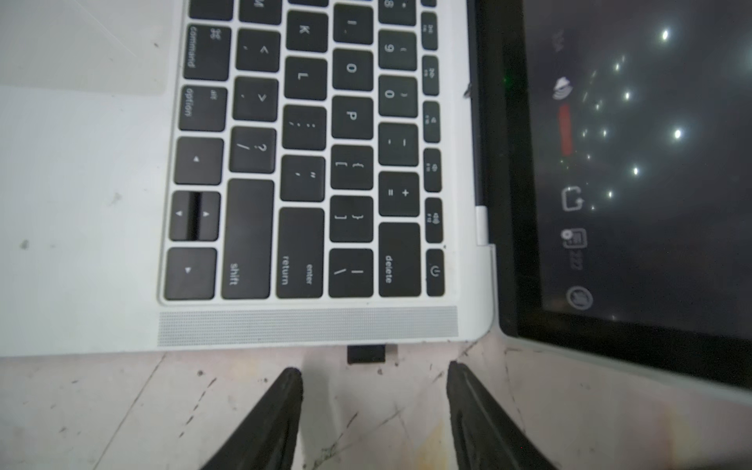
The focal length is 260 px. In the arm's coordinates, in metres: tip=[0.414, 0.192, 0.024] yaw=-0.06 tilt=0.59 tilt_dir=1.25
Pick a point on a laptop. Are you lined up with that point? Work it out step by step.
Laptop: pixel (82, 244)
Where the gripper would land: (370, 369)
Offset right in the picture ≈ -0.100 m
Offset up in the picture ≈ 0.044 m
Picture right, in the arm's axes = (cos(yaw), sin(yaw)) = (cos(-0.06), sin(-0.06)) = (0.998, -0.060)
Picture up, in the arm's axes = (-sin(yaw), cos(yaw)) = (0.060, 0.998)
Move = offset right × picture right + offset up × picture up = -0.100 × (0.998, -0.060) + 0.044 × (0.060, 0.998) = (-0.097, 0.050) m
Target = tip + move = (0.414, 0.192) + (-0.097, 0.050) = (0.317, 0.242) m
Length of the move = √((-0.097)² + 0.050²) = 0.109 m
Lined up (within 0.02 m)? 0.109 ≥ 0.02, so no
